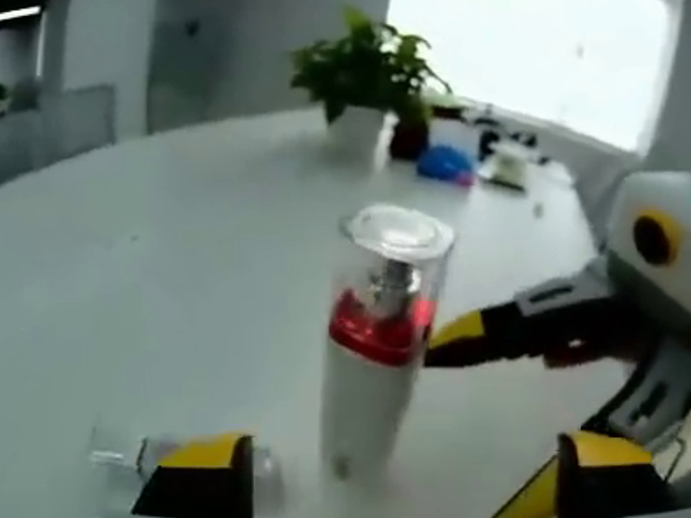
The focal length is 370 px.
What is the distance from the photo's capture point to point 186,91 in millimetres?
2729

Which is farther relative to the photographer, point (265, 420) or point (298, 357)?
point (298, 357)

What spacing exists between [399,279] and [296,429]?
0.161 m

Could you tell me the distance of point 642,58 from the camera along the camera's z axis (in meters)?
1.356

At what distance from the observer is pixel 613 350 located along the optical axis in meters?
0.166

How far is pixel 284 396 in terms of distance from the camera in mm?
257

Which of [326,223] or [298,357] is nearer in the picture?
[298,357]

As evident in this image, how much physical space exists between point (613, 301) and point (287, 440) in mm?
215

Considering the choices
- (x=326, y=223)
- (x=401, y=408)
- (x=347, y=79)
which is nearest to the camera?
(x=401, y=408)

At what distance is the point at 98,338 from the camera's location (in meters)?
0.274

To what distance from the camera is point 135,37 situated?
1.942 metres

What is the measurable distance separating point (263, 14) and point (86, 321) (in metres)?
2.670

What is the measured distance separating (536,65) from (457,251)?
6.119 ft

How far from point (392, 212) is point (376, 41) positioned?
2.696 feet

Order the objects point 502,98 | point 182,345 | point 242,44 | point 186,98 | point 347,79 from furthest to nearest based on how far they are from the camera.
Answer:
point 186,98 → point 242,44 → point 502,98 → point 347,79 → point 182,345

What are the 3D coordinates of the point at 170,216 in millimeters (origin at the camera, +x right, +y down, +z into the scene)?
(-255, -64, 496)

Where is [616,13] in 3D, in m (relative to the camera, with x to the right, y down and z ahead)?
(1.448, -1.444, 1.324)

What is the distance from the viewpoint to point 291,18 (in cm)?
215.9

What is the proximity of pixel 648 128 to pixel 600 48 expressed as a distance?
0.535m

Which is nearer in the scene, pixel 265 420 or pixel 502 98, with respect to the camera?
pixel 265 420

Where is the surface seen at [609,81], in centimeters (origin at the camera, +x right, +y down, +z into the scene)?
(143.8, -104.4, 152.6)

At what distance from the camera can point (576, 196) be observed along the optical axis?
936 mm

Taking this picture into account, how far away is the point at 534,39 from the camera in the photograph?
164.3 centimetres
